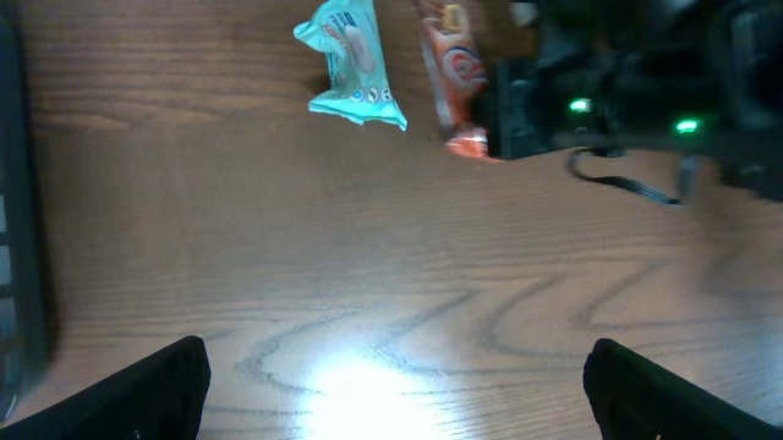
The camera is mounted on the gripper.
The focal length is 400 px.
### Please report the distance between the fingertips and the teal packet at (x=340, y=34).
It measures 11.5 in.

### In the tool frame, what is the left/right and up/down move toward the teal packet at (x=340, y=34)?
It's 1.7 in to the left and 2.6 in up.

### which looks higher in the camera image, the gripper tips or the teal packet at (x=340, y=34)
The teal packet at (x=340, y=34) is higher in the camera image.

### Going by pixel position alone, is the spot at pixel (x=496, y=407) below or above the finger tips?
The spot at pixel (x=496, y=407) appears below the finger tips in the photo.

